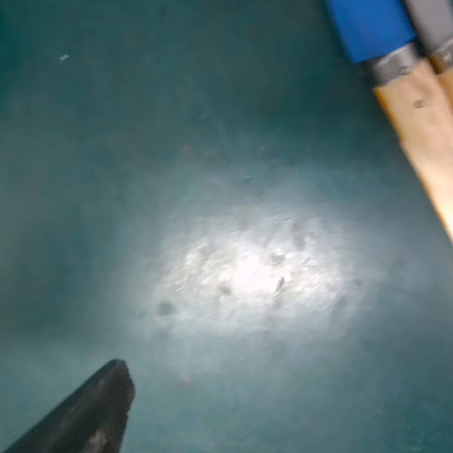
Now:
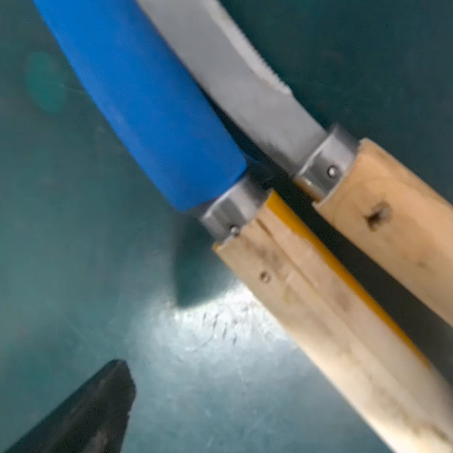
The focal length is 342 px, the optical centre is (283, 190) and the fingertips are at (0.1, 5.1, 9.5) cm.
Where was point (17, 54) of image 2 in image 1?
out of view
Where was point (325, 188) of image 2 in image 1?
out of view
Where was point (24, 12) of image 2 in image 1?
out of view
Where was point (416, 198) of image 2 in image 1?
out of view
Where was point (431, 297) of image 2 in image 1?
out of view
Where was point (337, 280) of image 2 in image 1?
out of view
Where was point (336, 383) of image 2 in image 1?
[439, 190]
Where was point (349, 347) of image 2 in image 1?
out of view
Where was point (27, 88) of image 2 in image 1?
out of view
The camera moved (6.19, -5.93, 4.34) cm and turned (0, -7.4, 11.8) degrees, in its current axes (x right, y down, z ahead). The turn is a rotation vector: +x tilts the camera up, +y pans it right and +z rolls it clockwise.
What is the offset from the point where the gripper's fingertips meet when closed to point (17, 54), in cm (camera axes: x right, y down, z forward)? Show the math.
Match in image 1: out of view, so can't triangulate
Depth by eye ≈ 9.3 cm
Right of the camera ≈ -7.3 cm
Down from the camera ≈ -3.4 cm
From the fingertips = (right, down, depth) − fingertips = (-7.3, -3.4, 9.3) − (0.1, 5.1, 9.5) = (-7.4, -8.5, -0.2) cm
Between the fingers? no
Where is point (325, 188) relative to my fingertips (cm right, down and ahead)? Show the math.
Match in image 1: out of view, so can't triangulate
Depth by eye ≈ 7.8 cm
Right of the camera = (x − centre x) × depth ÷ focal length = (325 − 283) × 7.8 ÷ 342 = 1.0 cm
Down from the camera = (y − centre y) × depth ÷ focal length = (188 − 190) × 7.8 ÷ 342 = 0.0 cm
From the fingertips = (right, down, depth) − fingertips = (1.0, 0.0, 7.8) − (0.1, 5.1, 9.5) = (0.9, -5.1, -1.7) cm
Between the fingers? no
